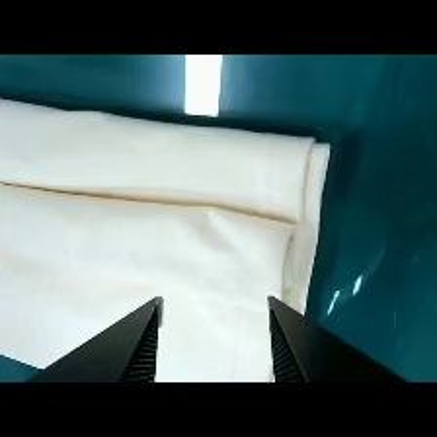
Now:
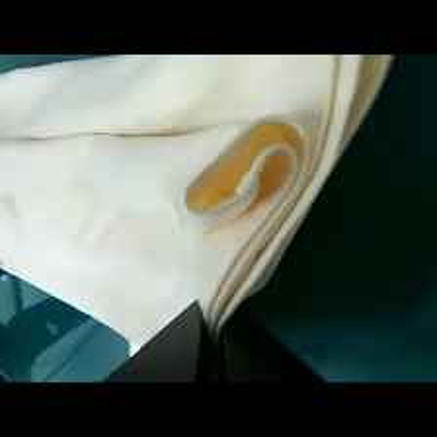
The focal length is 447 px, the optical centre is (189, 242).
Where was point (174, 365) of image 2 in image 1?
on the gripper
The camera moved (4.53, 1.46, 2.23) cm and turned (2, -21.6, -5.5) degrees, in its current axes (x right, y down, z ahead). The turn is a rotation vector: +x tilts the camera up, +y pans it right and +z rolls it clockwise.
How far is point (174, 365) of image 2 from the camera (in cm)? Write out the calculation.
Match in image 1: it moves with the camera, so can't triangulate
Estimated depth ≈ 11.1 cm
